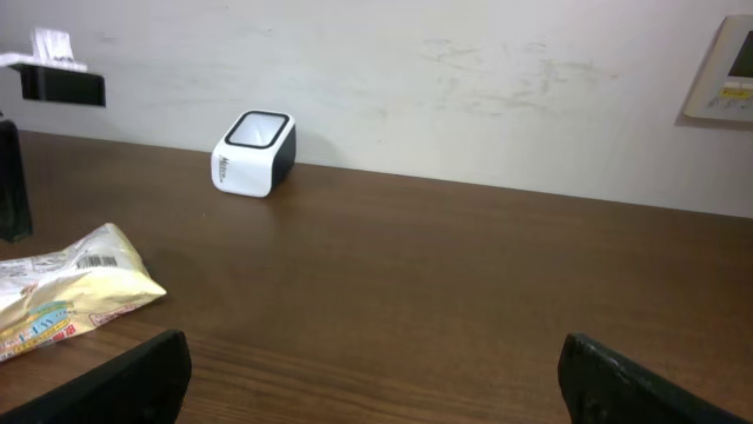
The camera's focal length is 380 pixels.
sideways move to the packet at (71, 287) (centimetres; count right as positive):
-24.1
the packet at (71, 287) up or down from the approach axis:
down
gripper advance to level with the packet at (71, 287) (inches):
6.9
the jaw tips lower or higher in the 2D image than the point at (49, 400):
higher
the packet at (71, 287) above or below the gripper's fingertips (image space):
above
